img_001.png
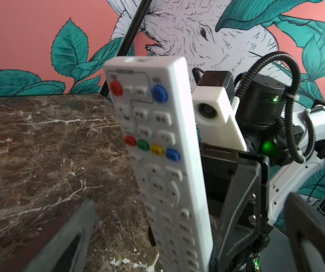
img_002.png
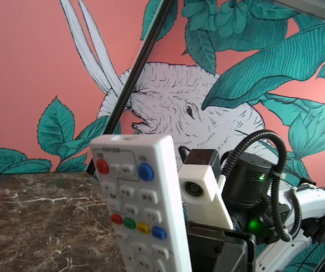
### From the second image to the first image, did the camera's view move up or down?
down

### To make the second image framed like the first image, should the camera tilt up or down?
down

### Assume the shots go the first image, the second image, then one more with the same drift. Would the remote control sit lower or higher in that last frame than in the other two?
lower

